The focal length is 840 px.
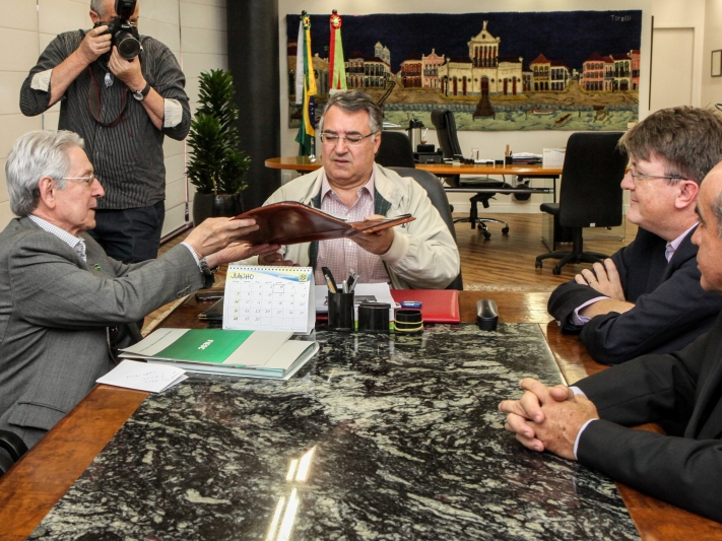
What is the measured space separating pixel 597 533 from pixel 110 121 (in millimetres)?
2854

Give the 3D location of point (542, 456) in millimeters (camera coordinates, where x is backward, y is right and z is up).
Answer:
(-1404, 306, -313)

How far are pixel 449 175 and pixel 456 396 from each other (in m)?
6.41

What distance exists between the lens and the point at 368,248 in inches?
98.6

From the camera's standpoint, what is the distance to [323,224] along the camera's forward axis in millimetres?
2197

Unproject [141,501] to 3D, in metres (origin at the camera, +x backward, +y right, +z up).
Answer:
(-1.25, -0.33, -0.34)

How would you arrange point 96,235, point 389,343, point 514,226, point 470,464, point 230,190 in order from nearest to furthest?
point 470,464 → point 389,343 → point 96,235 → point 230,190 → point 514,226

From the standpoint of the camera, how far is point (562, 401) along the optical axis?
1.50 metres

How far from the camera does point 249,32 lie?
8966mm

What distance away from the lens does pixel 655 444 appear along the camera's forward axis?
1.30 m

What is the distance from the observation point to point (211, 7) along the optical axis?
875 cm

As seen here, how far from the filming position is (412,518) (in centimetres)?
119

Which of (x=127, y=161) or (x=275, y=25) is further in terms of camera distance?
(x=275, y=25)

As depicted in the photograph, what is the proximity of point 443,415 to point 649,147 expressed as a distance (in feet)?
3.38

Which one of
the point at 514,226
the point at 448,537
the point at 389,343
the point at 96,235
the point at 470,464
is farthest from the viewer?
the point at 514,226

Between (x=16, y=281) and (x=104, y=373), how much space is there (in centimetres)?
30

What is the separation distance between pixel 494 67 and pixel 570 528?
9027 millimetres

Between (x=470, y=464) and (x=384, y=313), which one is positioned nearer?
(x=470, y=464)

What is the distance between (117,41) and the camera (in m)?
3.34

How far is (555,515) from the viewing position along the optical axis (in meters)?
1.20

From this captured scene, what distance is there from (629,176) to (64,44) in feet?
8.00

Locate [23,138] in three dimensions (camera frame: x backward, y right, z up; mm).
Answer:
(-2165, -867, 340)

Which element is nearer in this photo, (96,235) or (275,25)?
(96,235)
